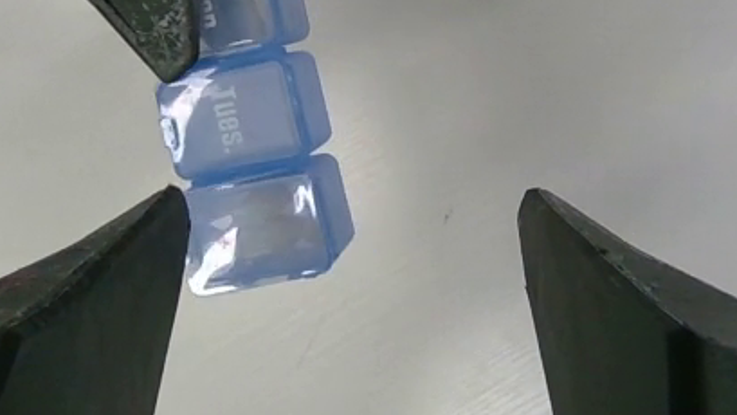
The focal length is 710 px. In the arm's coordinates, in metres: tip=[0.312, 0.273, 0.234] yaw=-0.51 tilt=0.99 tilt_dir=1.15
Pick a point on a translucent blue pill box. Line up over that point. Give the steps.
Translucent blue pill box: pixel (278, 226)
Going straight down, the gripper lands at: (418, 198)
Error right in the picture ≈ -0.023 m
Error up in the picture ≈ -0.006 m
Picture right, in the arm's axes = (cos(yaw), sin(yaw)) = (cos(-0.51), sin(-0.51)) = (0.873, -0.488)
Picture up, in the arm's axes = (-sin(yaw), cos(yaw)) = (0.488, 0.873)
Move = error right · picture right + error up · picture up = -0.023 · (0.873, -0.488) + (-0.006) · (0.488, 0.873) = (-0.023, 0.006) m
Goal = tip + move = (0.312, 0.273) + (-0.023, 0.006) = (0.289, 0.279) m
Distance to move = √((-0.023)² + 0.006²) = 0.024 m
Lined up to begin with (within 0.02 m)? 0.024 ≥ 0.02, so no
